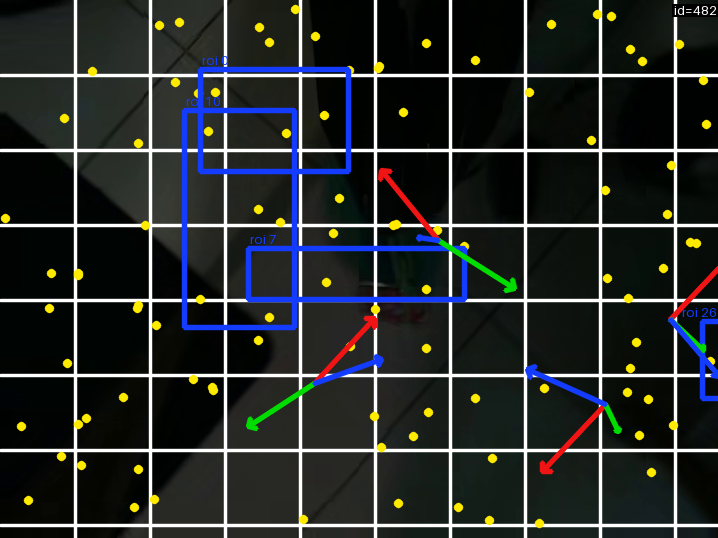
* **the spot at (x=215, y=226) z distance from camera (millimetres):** 659
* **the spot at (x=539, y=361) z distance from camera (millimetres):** 685
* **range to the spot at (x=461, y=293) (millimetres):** 671
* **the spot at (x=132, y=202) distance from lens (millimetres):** 653
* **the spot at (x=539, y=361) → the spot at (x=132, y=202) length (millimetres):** 658
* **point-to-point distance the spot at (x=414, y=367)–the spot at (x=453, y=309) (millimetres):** 107
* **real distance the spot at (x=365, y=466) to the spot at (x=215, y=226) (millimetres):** 440
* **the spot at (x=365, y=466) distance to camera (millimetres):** 707
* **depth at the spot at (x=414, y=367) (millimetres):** 686
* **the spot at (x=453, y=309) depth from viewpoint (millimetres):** 674
